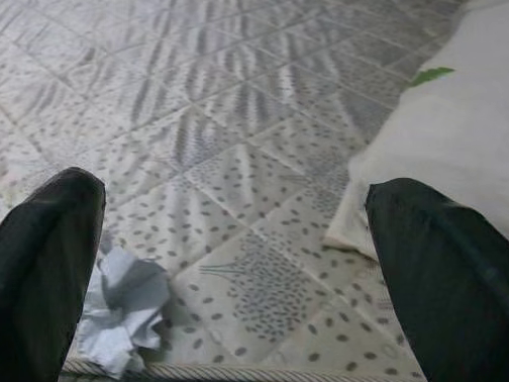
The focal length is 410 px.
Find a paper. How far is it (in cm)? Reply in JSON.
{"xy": [122, 309], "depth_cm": 28.8}
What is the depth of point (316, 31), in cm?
70.8
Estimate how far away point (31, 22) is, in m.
0.739
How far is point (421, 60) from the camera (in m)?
0.636
